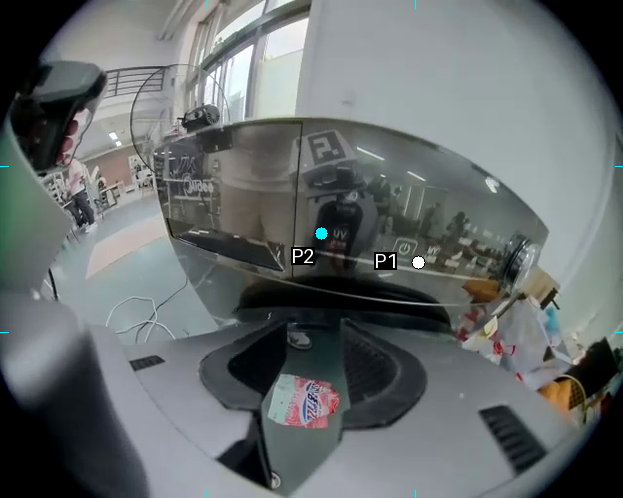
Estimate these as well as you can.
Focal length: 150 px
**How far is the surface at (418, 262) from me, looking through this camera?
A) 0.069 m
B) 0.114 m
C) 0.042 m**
B

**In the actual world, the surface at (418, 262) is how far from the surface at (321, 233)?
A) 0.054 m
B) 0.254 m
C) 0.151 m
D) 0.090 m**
D

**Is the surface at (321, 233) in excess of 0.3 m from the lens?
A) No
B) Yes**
A

